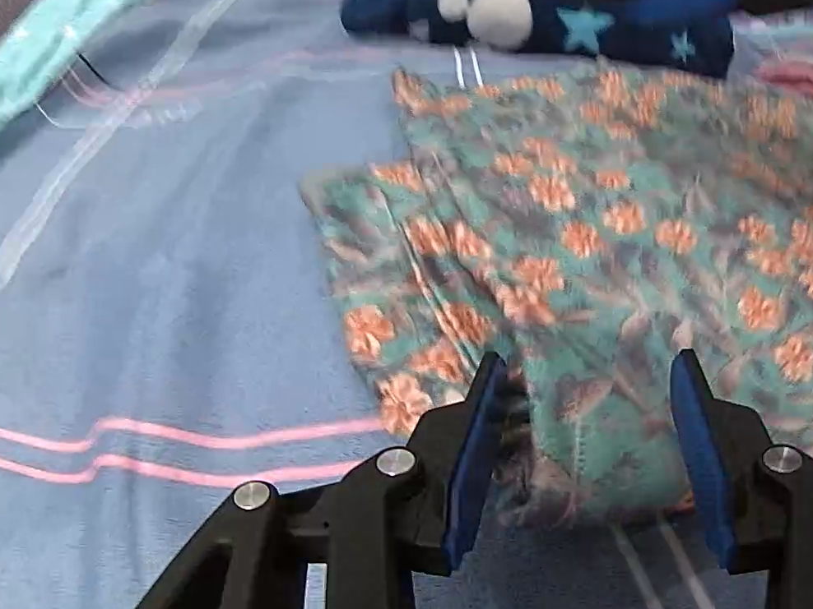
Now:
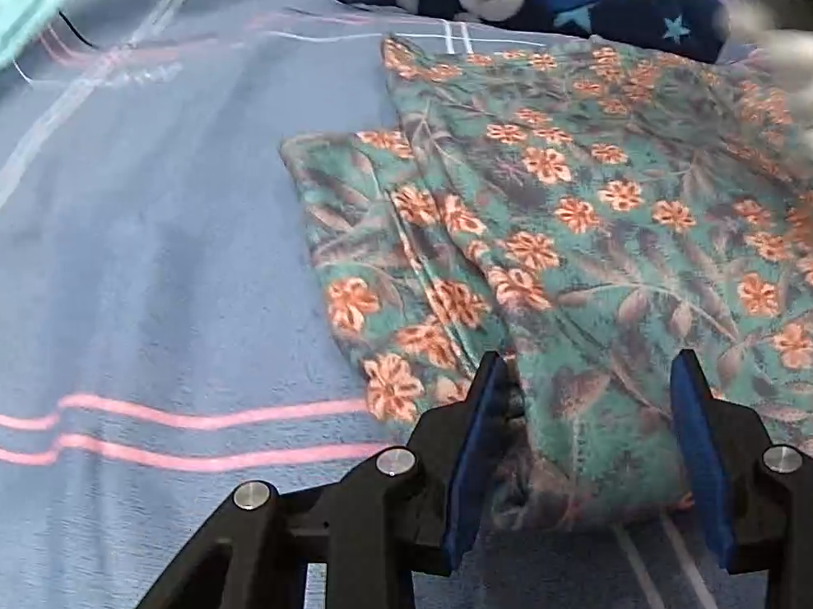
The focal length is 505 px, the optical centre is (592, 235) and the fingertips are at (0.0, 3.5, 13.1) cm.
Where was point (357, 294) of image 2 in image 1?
[374, 323]
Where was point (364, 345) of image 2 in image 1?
[380, 369]
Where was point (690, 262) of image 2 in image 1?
[691, 281]
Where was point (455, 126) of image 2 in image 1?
[464, 158]
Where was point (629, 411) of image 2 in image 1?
[630, 416]
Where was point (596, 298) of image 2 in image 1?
[600, 318]
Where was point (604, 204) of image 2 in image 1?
[607, 227]
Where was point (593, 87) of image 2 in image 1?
[599, 112]
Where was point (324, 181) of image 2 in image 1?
[340, 216]
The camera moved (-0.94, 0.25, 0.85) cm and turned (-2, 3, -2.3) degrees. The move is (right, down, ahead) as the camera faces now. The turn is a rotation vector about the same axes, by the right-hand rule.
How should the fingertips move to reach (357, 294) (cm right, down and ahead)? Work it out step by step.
In image 1: (374, 323)
Lens distortion: noticeable, but triangulation still works here
With the camera's turn undone = (374, 323) rotated by (2, -3, 2.3) degrees = (340, 297)
Disparity in x = 340 - 357 = -17 px
Pixels from centre = 340 - 592 = -252 px
Depth = (focal length * move right - pixels from centre * move ahead) / disparity = (505 * (-0.94) - (-252) * 0.85) / (-17) = (-474.7 - (-214.2)) / (-17) = -260.5 / (-17) = 15.3 cm
Right of the camera: about -7.7 cm
Down from the camera: about 2.0 cm
Offset = (right, down, depth) - fingertips = (-7.7, 2.0, 15.3) - (0.0, 3.5, 13.1) = (-7.7, -1.5, 2.2) cm
Between the fingers? no
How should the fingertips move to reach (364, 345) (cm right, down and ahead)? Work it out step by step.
In image 1: (380, 369)
Lens distortion: noticeable, but triangulation still works here
With the camera's turn undone = (380, 369) rotated by (2, -3, 2.3) degrees = (345, 344)
Disparity in x = 345 - 364 = -19 px
Pixels from centre = 345 - 592 = -247 px
Depth = (focal length * move right - pixels from centre * move ahead) / disparity = (505 * (-0.94) - (-247) * 0.85) / (-19) = (-474.7 - (-209.95)) / (-19) = -264.75 / (-19) = 13.9 cm
Right of the camera: about -6.9 cm
Down from the camera: about 3.3 cm
Offset = (right, down, depth) - fingertips = (-6.9, 3.3, 13.9) - (0.0, 3.5, 13.1) = (-6.9, -0.2, 0.8) cm
Between the fingers? no
